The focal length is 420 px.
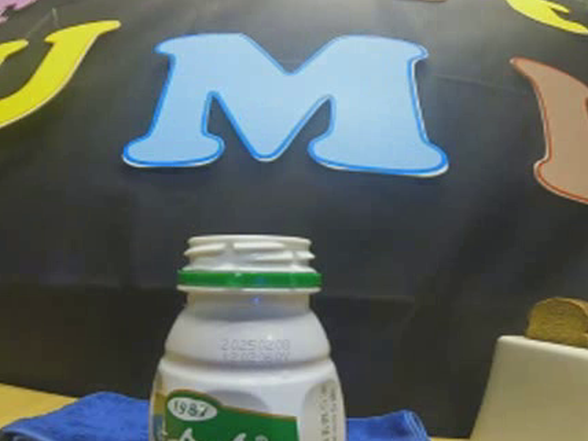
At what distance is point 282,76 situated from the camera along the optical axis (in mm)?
494

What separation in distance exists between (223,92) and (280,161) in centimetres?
13.1

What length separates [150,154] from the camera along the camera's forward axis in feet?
1.60

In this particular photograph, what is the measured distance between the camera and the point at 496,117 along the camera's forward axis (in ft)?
1.56

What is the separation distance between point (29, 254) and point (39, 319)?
10.4 centimetres

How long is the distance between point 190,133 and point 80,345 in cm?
33.5

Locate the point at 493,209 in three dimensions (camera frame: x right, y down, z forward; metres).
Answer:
(0.239, -0.038, 0.454)

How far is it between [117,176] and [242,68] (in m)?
0.23

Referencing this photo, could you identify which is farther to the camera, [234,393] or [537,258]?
[537,258]

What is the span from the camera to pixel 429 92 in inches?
19.04

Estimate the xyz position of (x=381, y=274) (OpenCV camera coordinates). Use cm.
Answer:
(9.6, 6.2, 44.9)

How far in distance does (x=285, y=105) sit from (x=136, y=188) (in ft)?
0.70

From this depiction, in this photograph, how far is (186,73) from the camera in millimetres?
504

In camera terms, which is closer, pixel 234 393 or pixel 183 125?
pixel 234 393

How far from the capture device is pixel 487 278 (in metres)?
0.44

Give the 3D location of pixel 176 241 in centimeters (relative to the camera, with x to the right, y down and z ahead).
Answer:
(-13.3, 2.4, 46.6)

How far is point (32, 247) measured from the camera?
1.584 feet

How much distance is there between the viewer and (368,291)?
446 millimetres

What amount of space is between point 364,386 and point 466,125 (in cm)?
39.0

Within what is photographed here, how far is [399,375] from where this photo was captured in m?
0.43
